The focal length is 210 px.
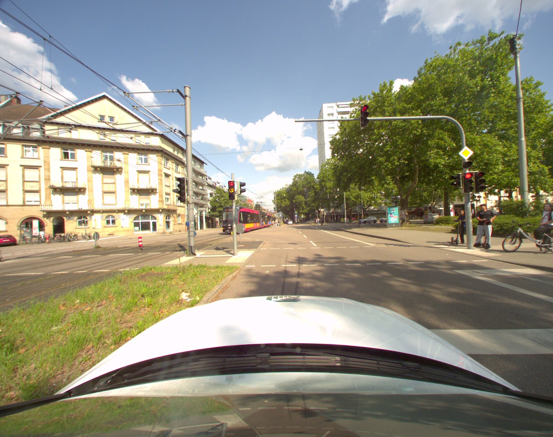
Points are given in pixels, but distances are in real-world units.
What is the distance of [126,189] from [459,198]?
89.9 m

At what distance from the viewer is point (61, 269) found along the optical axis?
7514 millimetres

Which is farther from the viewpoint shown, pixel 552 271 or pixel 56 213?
pixel 56 213

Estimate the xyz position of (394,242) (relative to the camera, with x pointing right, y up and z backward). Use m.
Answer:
(6.63, -1.44, -11.98)

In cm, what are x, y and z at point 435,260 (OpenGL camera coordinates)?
(526, -143, -701)

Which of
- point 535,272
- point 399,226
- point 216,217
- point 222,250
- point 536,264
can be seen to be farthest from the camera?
point 216,217

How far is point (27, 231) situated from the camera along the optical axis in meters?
31.3

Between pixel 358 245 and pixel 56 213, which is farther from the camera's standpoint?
pixel 56 213

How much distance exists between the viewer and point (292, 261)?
736cm

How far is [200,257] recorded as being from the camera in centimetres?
872

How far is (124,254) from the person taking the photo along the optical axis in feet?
35.7

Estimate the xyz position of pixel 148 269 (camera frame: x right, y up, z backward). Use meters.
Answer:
(-4.09, -1.59, -6.41)

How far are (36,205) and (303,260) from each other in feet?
149

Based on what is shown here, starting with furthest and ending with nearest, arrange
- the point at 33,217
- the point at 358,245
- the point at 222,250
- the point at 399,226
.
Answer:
1. the point at 33,217
2. the point at 399,226
3. the point at 358,245
4. the point at 222,250

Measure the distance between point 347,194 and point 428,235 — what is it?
47358 millimetres

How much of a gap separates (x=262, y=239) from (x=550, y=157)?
4532cm

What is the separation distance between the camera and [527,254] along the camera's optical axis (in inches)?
273

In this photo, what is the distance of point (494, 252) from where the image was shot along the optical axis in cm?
766

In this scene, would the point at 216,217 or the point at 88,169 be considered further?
the point at 216,217

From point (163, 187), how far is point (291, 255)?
3849 centimetres

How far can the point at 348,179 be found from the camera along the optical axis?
103ft

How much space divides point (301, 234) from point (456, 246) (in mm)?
13198

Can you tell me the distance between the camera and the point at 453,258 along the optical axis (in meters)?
7.05
